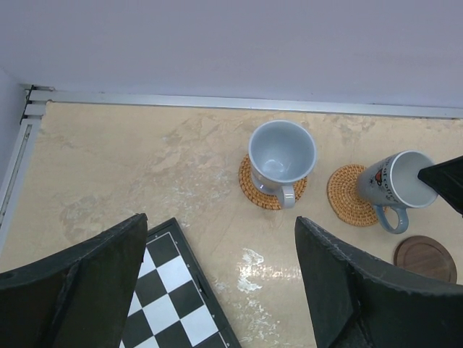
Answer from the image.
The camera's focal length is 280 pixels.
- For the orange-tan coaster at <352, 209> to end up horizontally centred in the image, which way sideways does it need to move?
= left
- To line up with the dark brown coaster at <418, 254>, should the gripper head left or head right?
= right
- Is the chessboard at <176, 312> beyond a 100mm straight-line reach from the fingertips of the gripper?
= Yep.
